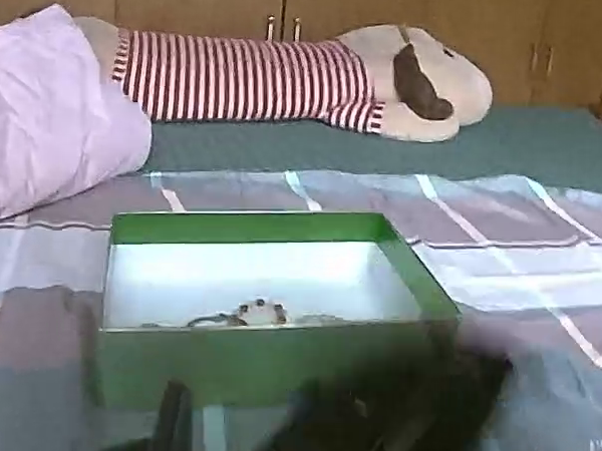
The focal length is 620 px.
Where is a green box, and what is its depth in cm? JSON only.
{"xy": [175, 268], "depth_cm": 61.1}
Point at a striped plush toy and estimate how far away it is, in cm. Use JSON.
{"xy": [391, 82], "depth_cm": 117.3}
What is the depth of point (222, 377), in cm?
44.1
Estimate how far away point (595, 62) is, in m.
1.571
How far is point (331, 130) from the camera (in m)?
1.173
